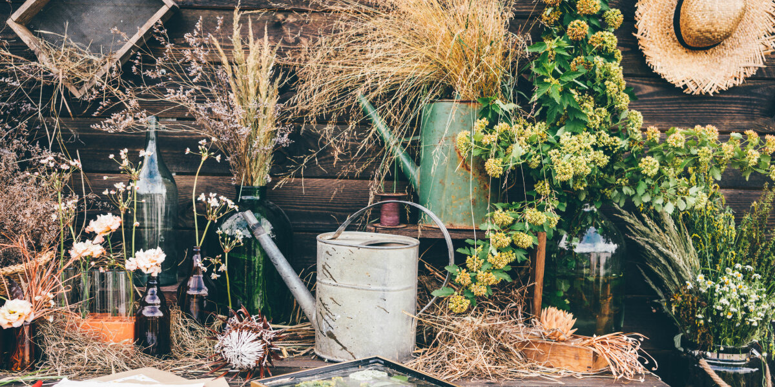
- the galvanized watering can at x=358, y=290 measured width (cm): 45
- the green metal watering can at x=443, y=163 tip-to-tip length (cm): 43
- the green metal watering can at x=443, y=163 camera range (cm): 147
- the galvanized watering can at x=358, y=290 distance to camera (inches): 51
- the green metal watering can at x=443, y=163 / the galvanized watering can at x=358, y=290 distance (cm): 38
